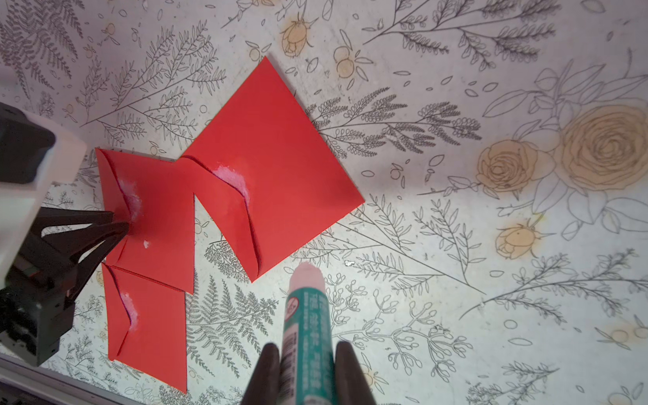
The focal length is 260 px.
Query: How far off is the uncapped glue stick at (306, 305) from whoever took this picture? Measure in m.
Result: 0.098 m
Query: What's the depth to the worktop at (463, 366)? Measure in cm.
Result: 18.3 cm
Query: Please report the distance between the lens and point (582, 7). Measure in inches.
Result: 5.4 in
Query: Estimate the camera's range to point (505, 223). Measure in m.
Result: 0.161 m
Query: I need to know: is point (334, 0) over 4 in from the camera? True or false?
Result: true
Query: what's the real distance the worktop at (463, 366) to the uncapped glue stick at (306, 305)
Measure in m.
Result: 0.149 m
